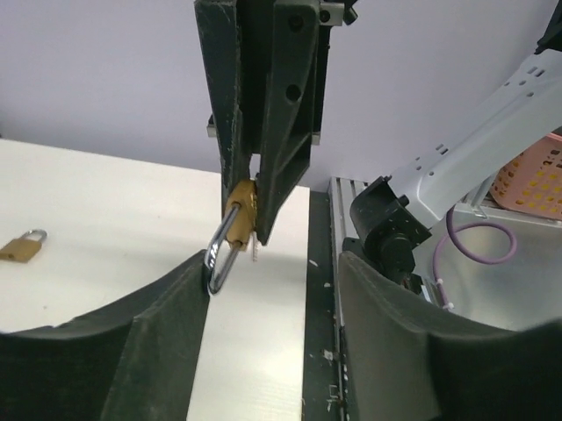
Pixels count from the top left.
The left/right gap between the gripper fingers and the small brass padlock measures 33.1 cm left.
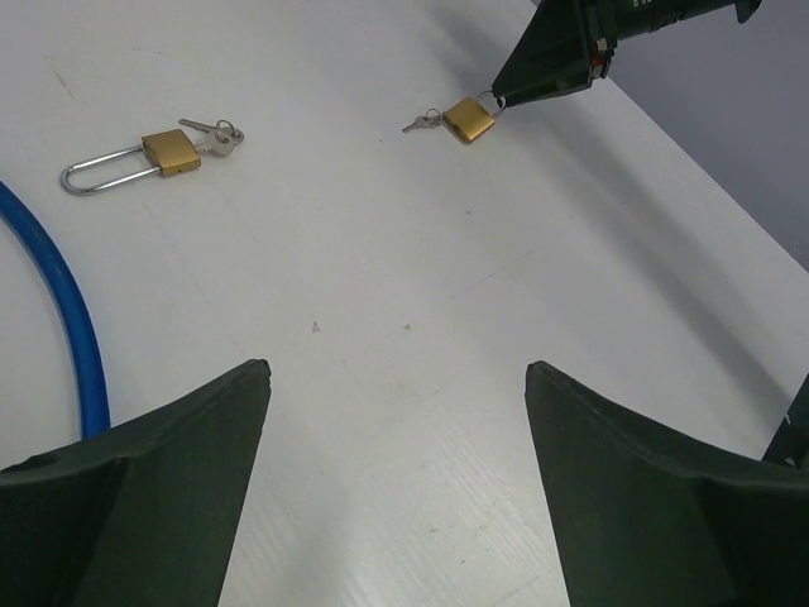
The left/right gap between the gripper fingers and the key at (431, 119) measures 2.7 cm right.
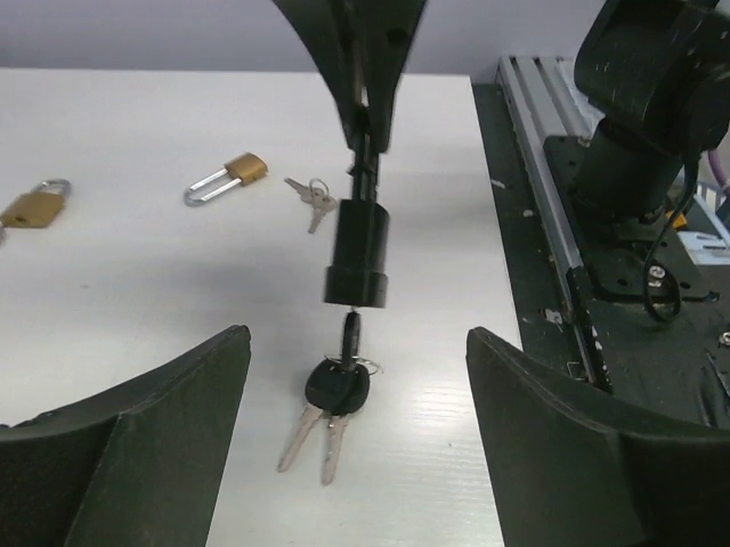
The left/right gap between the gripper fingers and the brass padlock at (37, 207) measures 26.1 cm left.
